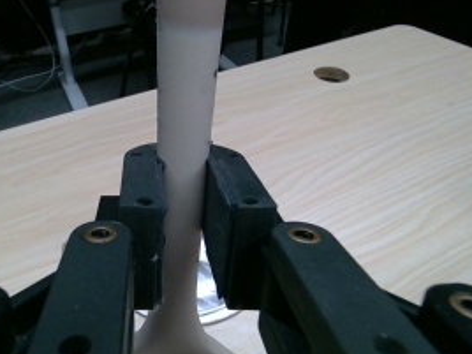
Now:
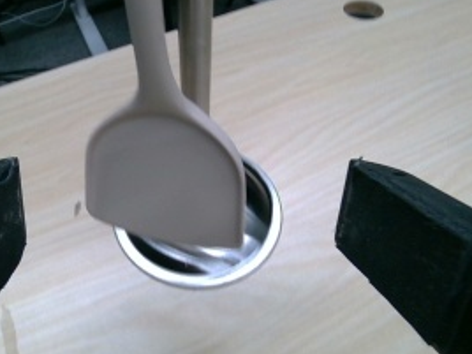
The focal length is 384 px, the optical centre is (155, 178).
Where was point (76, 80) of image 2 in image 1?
[67, 128]
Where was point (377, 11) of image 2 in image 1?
[344, 76]
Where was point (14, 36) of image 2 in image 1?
[2, 99]
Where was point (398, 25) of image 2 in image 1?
[364, 87]
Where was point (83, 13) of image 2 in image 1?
[70, 80]
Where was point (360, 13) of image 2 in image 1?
[328, 77]
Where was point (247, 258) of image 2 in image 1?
hidden
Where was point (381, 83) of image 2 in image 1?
[353, 135]
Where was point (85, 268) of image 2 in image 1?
hidden
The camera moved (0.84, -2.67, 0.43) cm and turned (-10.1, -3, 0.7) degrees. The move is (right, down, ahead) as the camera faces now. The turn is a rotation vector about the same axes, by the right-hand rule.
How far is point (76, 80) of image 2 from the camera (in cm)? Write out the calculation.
Same point in image 1: (67, 128)
Lens distortion: small
Without the rotation = (67, 128) rotated by (10.1, 3, -0.7) degrees = (84, 59)
Parallax in y = 59 - 80 = -21 px
Pixels from centre = 59 - 178 = -119 px
Depth = (focal length * move down - pixels from centre * move ahead) / parallax = (384 * (-2.67) - (-119) * 0.43) / (-21) = (-1025.28 - (-51.17)) / (-21) = -974.11 / (-21) = 46.4 cm
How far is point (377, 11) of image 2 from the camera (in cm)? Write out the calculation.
Same point in image 1: (344, 76)
Lens distortion: small
Without the rotation = (344, 76) rotated by (10.1, 3, -0.7) degrees = (382, -8)
Parallax in y = -8 - 11 = -19 px
Pixels from centre = -8 - 178 = -186 px
Depth = (focal length * move down - pixels from centre * move ahead) / parallax = (384 * (-2.67) - (-186) * 0.43) / (-19) = (-1025.28 - (-79.98)) / (-19) = -945.3 / (-19) = 49.8 cm
